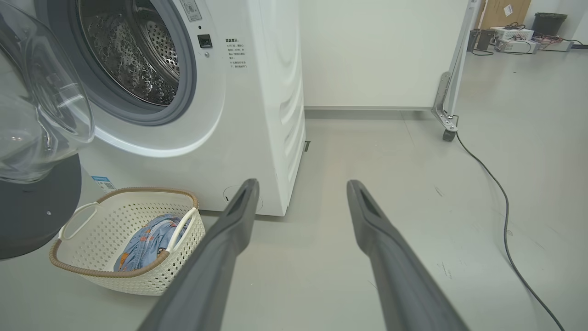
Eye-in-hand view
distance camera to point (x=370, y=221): 89 mm
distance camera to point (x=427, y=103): 959 mm
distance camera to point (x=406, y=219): 614 mm
